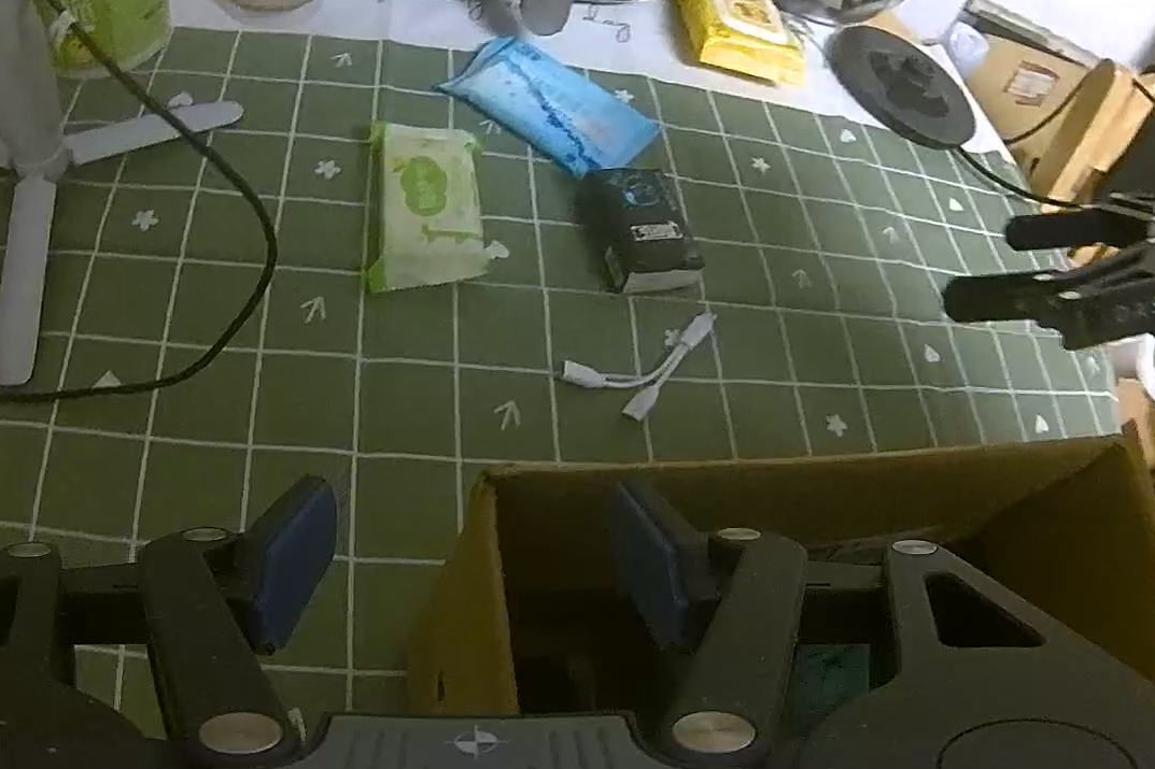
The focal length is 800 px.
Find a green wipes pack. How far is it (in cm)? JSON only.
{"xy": [428, 210], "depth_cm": 41.4}
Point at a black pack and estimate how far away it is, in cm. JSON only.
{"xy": [644, 231], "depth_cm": 42.8}
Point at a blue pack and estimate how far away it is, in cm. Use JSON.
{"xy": [547, 113], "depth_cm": 48.5}
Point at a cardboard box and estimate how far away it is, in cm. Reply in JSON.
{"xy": [1053, 522], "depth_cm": 26.0}
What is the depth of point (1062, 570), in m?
0.25
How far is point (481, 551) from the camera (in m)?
0.18
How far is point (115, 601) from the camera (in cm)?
8.7
